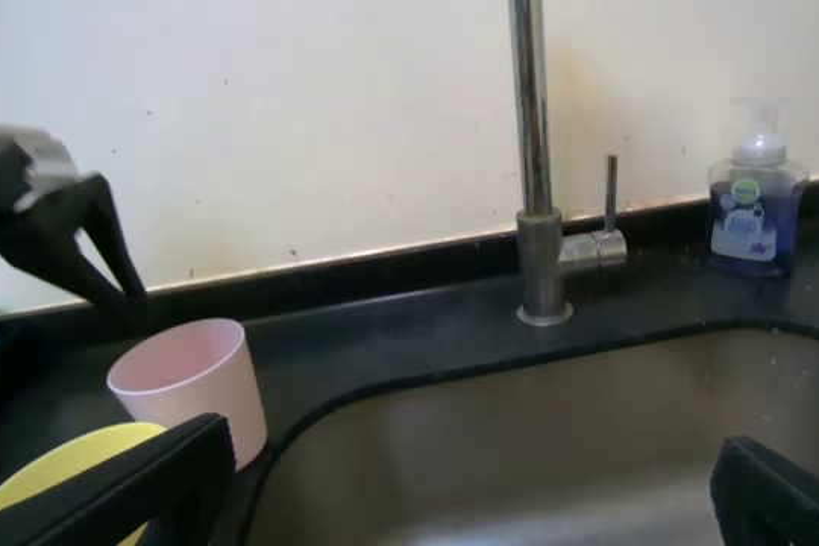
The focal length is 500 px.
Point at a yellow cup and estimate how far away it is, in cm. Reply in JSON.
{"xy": [91, 448], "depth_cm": 23.7}
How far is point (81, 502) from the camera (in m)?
0.062
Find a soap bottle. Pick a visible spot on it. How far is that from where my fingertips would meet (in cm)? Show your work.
Where the fingertips would meet: at (473, 430), depth ~ 9.9 cm
Soap bottle: at (756, 181), depth ~ 45.5 cm
Ahead = object depth - fingertip depth = 45.5 - 9.9 = 35.6 cm
Right of the fingertips ~ 26.1 cm
Down from the fingertips ~ -12.0 cm
Straight-line distance = sqrt(ahead**2 + right**2 + down**2) = sqrt(35.6**2 + 26.1**2 + (-12.0)**2) = 45.7 cm
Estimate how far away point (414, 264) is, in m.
0.508
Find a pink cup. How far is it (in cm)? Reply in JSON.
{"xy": [163, 372], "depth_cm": 32.1}
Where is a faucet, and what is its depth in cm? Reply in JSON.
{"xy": [554, 257], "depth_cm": 42.1}
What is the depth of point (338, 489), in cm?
39.1
